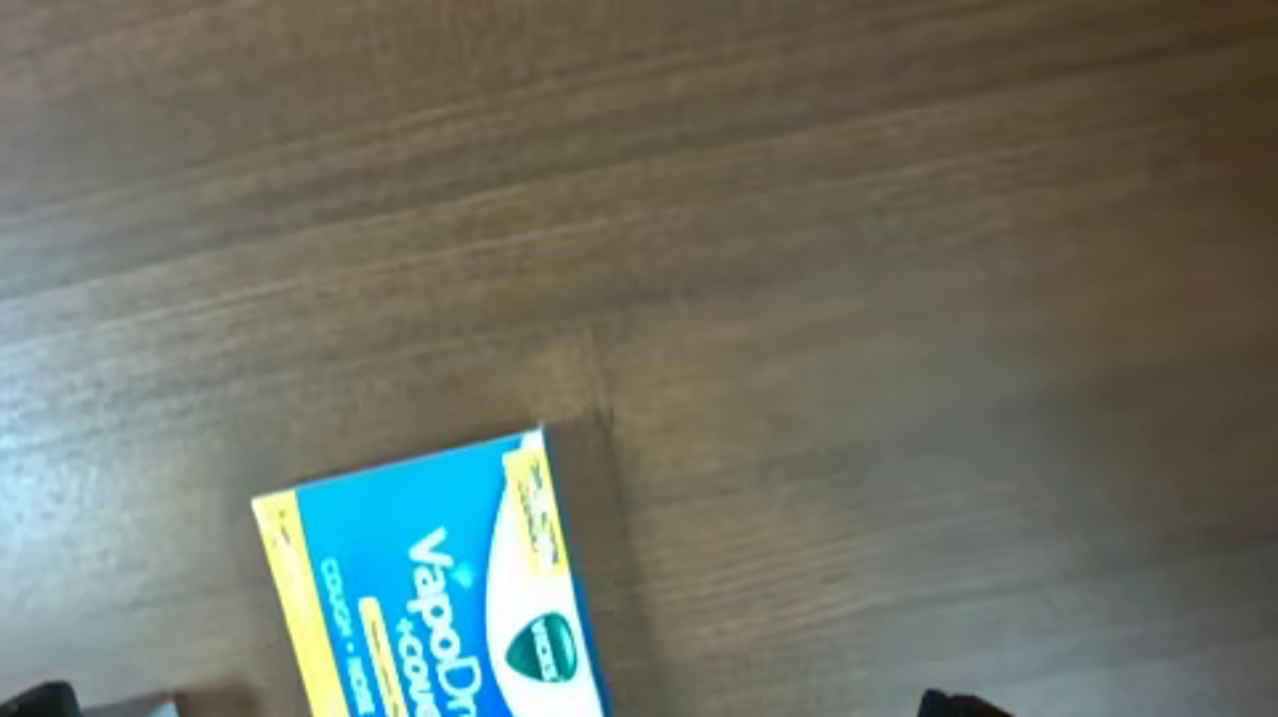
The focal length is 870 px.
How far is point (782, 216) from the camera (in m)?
0.249
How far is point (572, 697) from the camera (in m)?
0.227
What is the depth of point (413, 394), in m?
0.254
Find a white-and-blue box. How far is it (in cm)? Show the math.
Position in the image: (418, 558)
Endpoints: (308, 694), (588, 628)
Apparent size = sqrt((588 - 308)**2 + (694 - 628)**2) = 288 px
Actual size ~ 7.8 cm
Distance from the camera = focal length * actual size / apparent size = 870 * 7.8 / 288 = 23.6 cm
